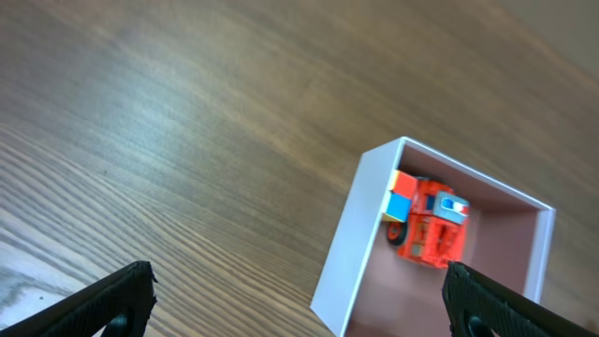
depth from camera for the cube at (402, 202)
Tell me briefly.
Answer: About 32.8 cm from the camera.
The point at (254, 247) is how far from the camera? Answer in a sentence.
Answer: That's 33.0 cm.
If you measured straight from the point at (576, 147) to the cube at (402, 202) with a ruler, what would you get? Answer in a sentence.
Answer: My estimate is 34.4 cm.
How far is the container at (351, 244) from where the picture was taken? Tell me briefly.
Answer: Depth: 30.2 cm.
